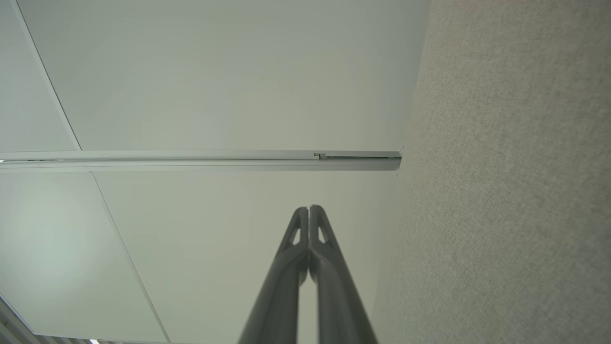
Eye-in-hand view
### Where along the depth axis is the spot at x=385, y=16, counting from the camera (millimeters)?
It's 577 mm away.

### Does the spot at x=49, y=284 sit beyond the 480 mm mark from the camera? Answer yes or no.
Yes

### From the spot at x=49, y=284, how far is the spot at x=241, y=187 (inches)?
Just about 39.3 in.

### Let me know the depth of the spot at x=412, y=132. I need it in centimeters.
Estimated at 33.4 cm.

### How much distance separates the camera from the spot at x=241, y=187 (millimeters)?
785 mm, roughly.

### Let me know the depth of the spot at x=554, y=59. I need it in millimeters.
The spot at x=554, y=59 sits about 127 mm away.

